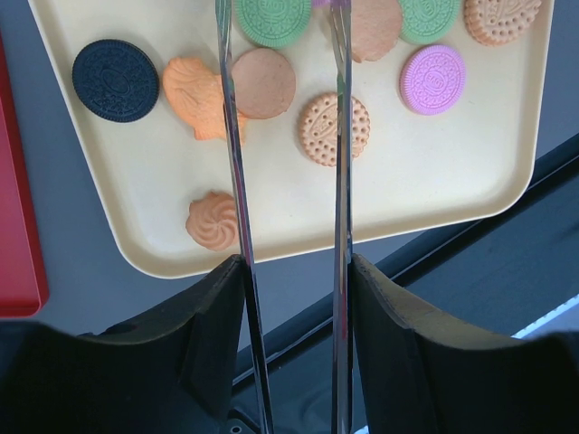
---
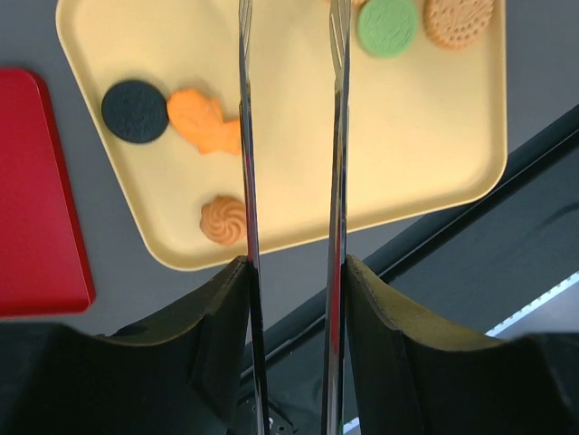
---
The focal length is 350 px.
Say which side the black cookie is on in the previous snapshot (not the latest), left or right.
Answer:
left
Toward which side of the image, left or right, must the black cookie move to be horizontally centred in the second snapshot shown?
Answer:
right
